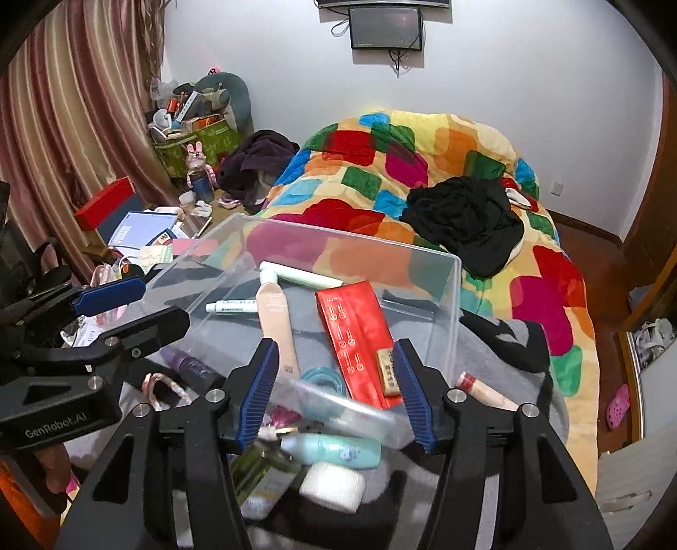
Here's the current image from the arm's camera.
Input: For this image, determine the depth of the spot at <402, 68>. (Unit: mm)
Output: Depth: 1089mm.
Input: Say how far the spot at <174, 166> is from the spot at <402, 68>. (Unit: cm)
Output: 162cm or so.
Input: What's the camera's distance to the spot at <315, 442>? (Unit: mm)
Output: Roughly 158mm.
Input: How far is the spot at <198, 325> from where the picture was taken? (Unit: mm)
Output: It's roughly 258mm from the lens.
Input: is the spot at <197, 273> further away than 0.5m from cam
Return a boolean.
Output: false
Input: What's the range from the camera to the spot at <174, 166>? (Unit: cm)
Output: Looks like 148cm.
